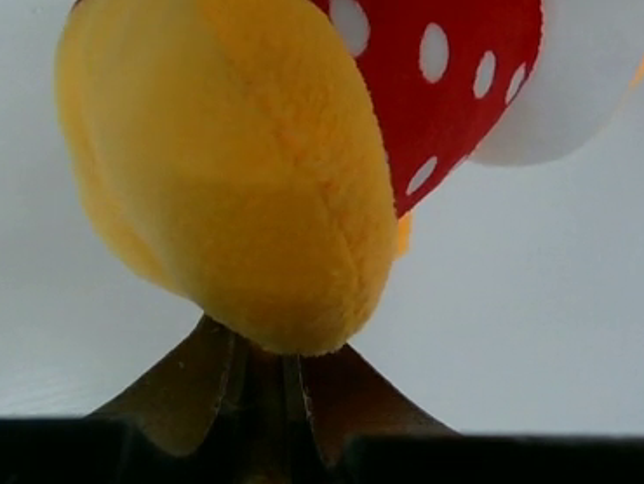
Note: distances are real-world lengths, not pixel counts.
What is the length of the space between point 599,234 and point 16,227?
1.271 ft

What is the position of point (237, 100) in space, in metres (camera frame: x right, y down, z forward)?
(-0.009, -0.015, 0.070)

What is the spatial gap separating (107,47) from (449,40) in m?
0.053

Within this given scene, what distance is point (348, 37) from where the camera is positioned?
89 millimetres

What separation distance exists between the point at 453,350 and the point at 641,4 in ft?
1.067

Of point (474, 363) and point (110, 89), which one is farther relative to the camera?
point (474, 363)

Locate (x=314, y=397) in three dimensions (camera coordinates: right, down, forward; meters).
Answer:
(-0.001, 0.019, 0.085)

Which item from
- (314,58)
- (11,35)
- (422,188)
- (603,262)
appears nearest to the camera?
(314,58)

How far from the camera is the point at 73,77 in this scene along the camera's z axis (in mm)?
91

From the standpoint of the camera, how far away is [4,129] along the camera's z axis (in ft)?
1.053

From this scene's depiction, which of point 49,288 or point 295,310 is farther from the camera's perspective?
point 49,288

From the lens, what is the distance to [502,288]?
0.458 metres

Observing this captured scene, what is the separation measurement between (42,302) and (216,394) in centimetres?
27.6

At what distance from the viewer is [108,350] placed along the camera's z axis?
0.347 meters

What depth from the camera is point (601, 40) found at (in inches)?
5.69

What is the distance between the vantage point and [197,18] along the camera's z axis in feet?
0.238

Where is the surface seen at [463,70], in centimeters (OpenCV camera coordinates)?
(2.3, -2.8, 11.1)

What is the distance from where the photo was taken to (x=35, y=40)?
326mm

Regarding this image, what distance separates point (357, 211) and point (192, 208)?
18 millimetres

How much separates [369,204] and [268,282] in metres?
0.014

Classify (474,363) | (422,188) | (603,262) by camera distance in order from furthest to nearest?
(603,262) → (474,363) → (422,188)

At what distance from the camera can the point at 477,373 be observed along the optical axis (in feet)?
1.481

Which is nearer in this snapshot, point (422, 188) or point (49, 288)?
point (422, 188)
